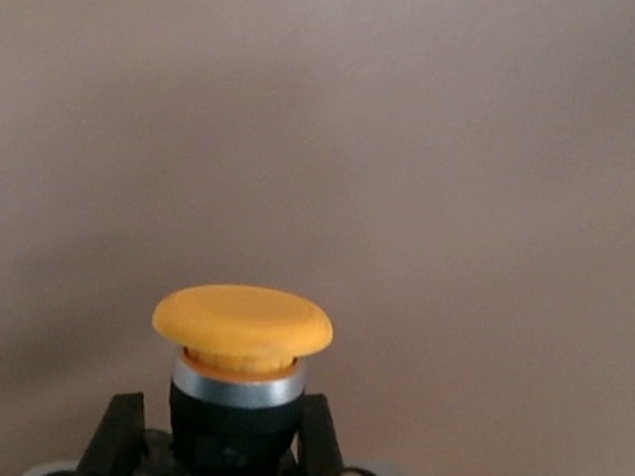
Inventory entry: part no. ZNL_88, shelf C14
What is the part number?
ZNL_88
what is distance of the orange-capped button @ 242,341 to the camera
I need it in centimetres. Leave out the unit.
13.8
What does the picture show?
A yellow-orange mushroom-shaped button with a silver ring and a black base sits between two dark gripper fingers.
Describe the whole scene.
A button-like part with a wide, rounded yellow-orange cap, a silver collar and a black body is at the bottom of the view, between dark gripper fingers. Behind it is a plain, blurry brownish-grey surface with soft shadows on the left. Nothing else stands out.
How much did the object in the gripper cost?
Can't tell from the photo.
